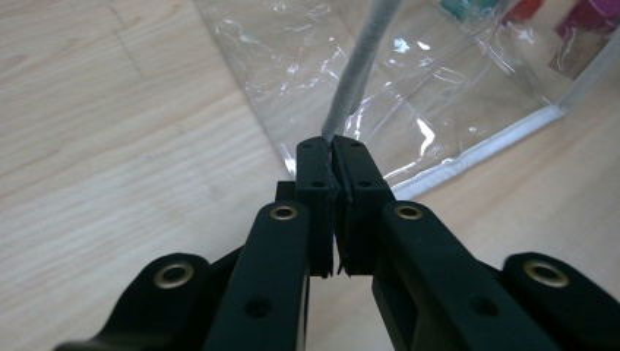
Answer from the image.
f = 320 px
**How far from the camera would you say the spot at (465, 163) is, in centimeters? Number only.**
20.7

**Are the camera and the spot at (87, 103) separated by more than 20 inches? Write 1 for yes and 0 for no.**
0

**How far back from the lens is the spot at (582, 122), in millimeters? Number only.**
232

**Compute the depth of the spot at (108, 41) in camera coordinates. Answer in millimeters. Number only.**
239

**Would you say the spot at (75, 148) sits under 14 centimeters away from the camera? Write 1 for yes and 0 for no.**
0

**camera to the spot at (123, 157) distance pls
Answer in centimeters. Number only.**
19.3

